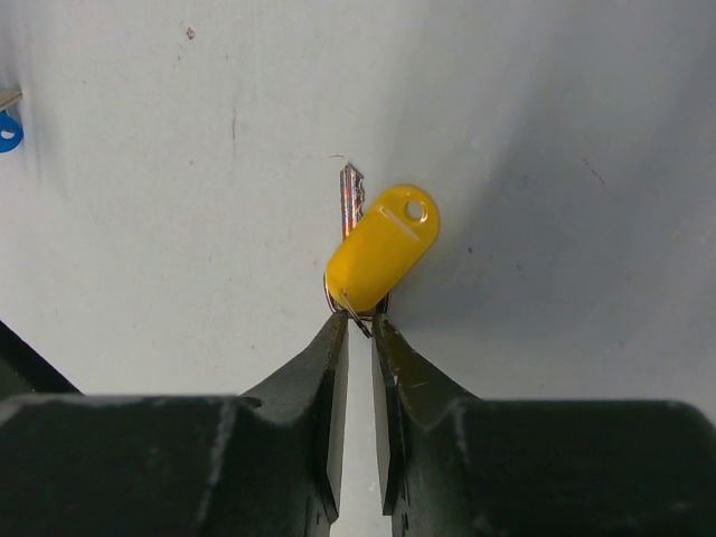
What's the range from the camera to the spot at pixel (397, 337)? about 12 cm
Estimate how far from the lens the spot at pixel (488, 111) is. about 12 cm
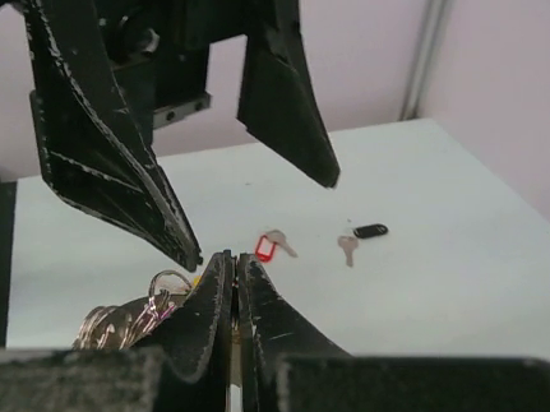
What's the range from the camera to the spot at pixel (542, 244)? about 68 cm
Estimate how far from the lens the spot at pixel (336, 235) is. about 67 cm
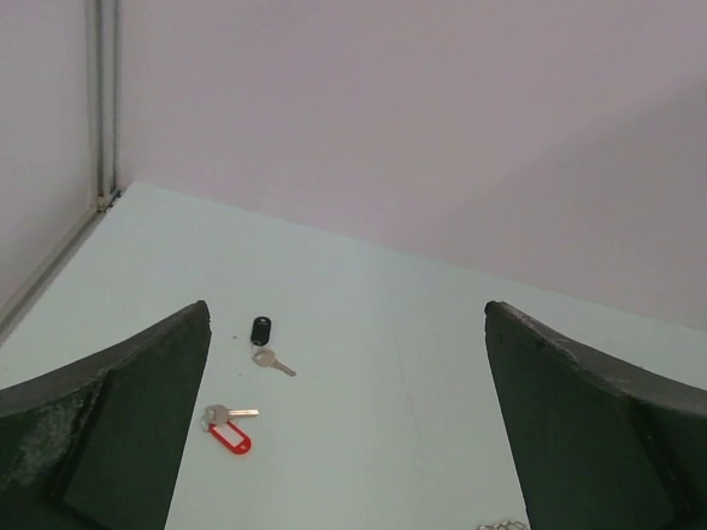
What's the range from the camera to the spot at pixel (464, 247)? about 80 cm
Estimate how far from the lens the spot at pixel (198, 258) is. about 64 cm
